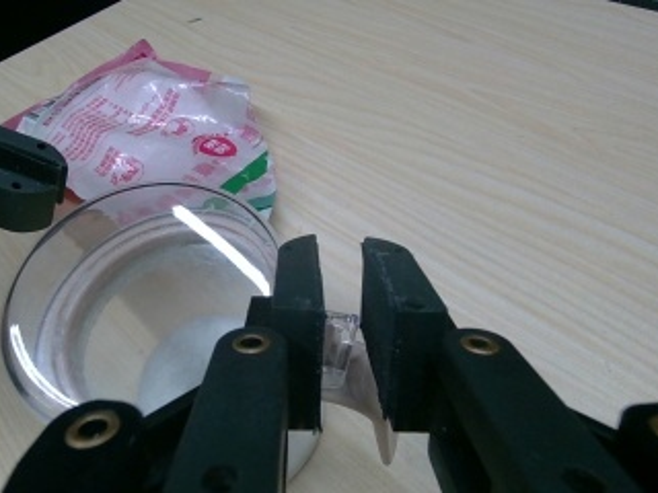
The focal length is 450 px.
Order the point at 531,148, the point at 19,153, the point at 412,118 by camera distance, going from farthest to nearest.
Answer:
the point at 412,118 > the point at 531,148 > the point at 19,153

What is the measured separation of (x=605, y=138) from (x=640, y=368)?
0.506ft

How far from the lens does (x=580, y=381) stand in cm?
20.2

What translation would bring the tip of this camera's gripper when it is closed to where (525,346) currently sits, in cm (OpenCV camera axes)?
(8.9, 4.0, 10.1)

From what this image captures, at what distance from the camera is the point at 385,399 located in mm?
80

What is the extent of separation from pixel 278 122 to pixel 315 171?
60 mm

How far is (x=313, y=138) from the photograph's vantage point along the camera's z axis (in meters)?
0.309

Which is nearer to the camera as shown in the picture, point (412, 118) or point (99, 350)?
point (99, 350)

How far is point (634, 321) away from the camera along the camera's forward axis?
8.58 inches

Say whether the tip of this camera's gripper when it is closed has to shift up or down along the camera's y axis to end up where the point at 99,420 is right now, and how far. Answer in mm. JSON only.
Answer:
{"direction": "down", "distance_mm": 16}

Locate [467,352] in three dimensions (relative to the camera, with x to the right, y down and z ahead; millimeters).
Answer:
(21, 16, 69)

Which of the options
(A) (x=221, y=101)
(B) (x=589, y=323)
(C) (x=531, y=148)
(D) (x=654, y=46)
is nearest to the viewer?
(B) (x=589, y=323)

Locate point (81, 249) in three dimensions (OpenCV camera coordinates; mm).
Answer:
(-72, 1, 125)

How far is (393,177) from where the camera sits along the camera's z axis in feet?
0.925

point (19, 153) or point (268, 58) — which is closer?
point (19, 153)

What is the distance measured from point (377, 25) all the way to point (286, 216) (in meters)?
0.224

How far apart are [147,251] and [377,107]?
0.239 m

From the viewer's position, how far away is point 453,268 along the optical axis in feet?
0.789

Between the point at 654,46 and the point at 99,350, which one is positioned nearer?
the point at 99,350

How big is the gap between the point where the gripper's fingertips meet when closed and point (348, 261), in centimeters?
13.4

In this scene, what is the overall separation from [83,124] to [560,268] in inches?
11.30

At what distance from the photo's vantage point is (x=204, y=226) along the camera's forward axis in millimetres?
123

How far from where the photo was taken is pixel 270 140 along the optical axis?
311 millimetres

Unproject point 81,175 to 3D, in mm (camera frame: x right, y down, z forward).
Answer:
(-143, -41, 248)

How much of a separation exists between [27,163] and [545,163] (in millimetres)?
274

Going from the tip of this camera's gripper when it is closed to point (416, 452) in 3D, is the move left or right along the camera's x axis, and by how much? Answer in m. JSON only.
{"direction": "right", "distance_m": 0.034}

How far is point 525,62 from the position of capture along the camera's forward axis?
1.132ft
